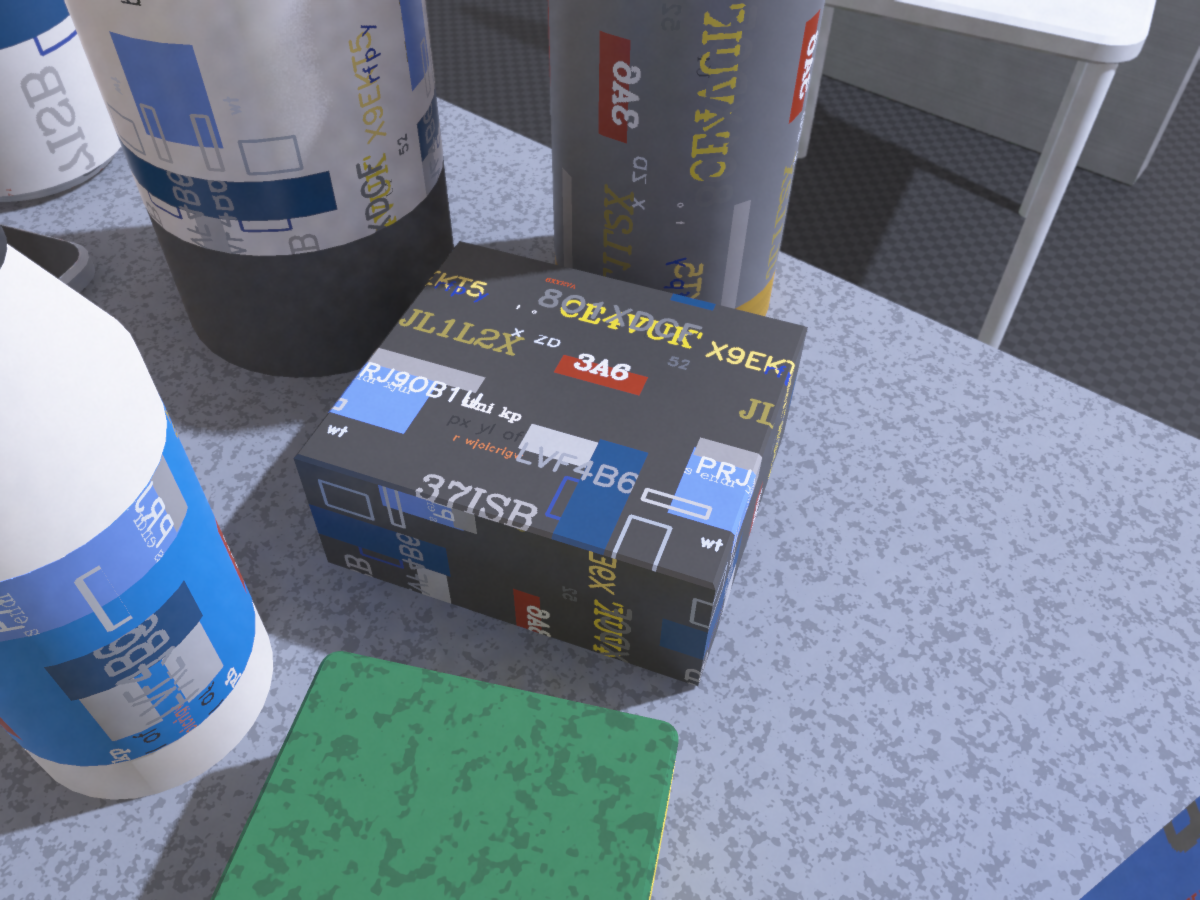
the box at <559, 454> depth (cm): 19.8
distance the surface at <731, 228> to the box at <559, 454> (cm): 7.9
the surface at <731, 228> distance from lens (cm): 23.9
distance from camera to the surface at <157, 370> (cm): 26.5
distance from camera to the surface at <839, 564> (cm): 22.6
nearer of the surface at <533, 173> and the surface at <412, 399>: surface at <412, 399>
